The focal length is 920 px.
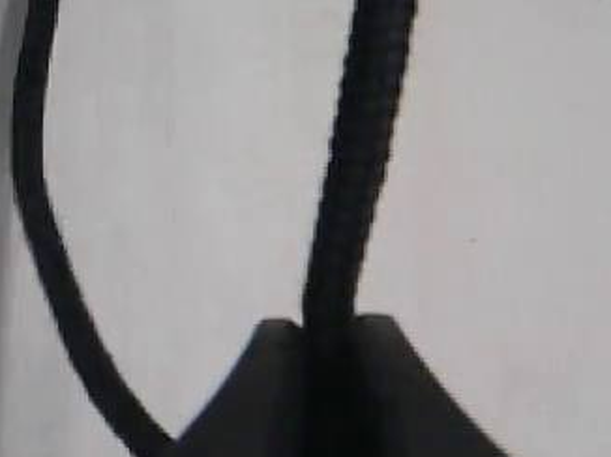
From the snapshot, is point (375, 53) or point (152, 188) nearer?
point (375, 53)

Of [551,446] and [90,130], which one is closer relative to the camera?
[90,130]

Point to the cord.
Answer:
(379, 40)

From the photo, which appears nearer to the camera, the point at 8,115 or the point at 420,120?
the point at 8,115

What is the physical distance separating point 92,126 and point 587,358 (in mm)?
194

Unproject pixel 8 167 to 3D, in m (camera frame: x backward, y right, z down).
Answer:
(-0.230, -0.074, -0.015)

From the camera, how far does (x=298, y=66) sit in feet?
0.934

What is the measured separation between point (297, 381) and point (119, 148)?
0.161 metres

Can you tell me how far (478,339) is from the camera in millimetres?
306

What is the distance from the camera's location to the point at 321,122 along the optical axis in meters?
0.286

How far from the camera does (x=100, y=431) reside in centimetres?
23.3

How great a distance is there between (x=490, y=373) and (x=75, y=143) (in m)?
0.154

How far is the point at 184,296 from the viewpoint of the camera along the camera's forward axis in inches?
9.88

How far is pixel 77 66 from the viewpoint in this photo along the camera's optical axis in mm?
245

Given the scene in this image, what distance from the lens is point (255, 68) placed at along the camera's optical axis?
0.904ft

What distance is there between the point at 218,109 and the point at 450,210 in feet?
0.294

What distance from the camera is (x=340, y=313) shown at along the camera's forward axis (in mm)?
112

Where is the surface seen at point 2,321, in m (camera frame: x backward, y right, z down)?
(-0.224, -0.073, 0.022)
